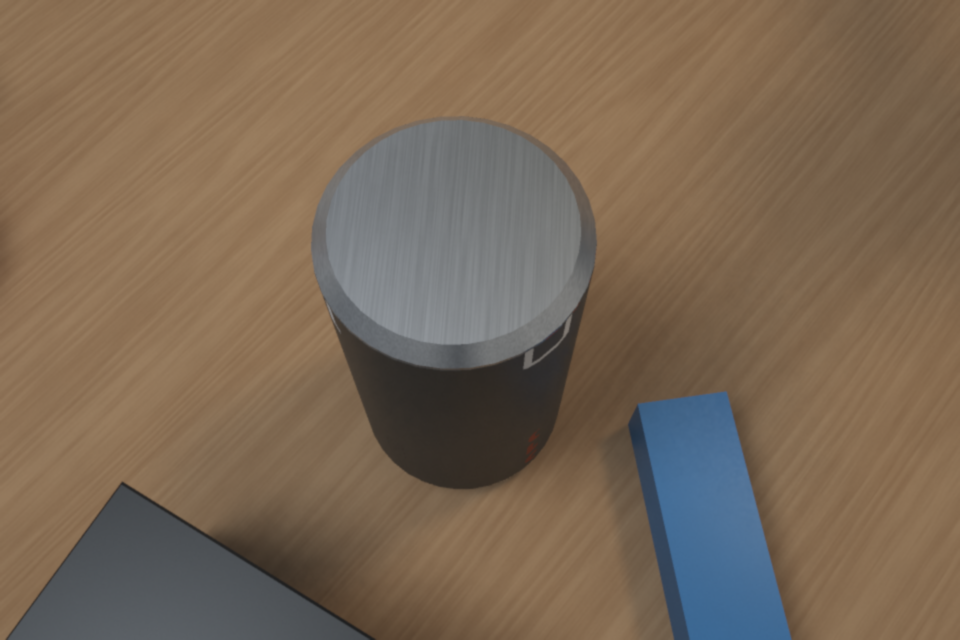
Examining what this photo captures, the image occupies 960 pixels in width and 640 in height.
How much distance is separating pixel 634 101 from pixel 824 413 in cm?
14.2

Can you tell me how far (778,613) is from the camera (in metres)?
0.276

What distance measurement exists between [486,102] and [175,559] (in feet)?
0.719

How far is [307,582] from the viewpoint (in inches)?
11.85

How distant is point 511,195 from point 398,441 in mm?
92

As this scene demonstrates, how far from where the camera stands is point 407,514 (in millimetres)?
310

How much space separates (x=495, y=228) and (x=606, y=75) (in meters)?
0.190

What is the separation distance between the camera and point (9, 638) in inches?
8.77

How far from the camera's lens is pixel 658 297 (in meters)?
0.341

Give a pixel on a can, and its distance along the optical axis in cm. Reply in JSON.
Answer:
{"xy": [456, 292], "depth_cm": 20.7}

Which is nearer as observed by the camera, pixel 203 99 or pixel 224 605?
pixel 224 605

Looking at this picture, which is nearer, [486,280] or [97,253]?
[486,280]

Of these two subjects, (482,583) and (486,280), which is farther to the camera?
(482,583)

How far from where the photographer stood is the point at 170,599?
22.6 cm

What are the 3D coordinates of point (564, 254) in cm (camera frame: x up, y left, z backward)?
(1.5, -1.9, -21.1)

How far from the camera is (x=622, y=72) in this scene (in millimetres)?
380

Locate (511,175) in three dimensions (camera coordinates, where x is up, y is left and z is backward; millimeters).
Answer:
(34, -7, -219)

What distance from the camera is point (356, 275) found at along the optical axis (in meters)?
0.209
